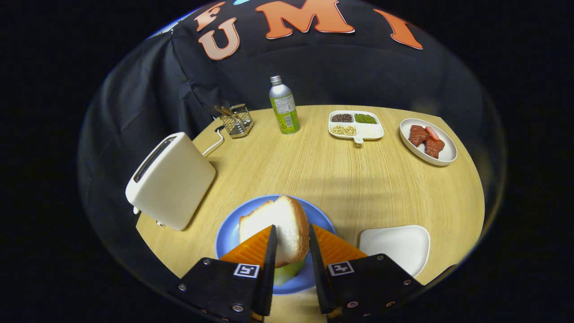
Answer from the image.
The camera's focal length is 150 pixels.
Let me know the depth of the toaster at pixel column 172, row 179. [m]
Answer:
0.231 meters from the camera.
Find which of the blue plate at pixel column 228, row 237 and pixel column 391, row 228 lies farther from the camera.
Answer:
The blue plate at pixel column 228, row 237 is more distant.
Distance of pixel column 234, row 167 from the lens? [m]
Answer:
Depth: 0.382 meters.
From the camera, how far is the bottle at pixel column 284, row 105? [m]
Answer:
It's 0.360 meters away.
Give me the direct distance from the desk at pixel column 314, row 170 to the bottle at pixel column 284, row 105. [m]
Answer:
I get 0.212 meters.
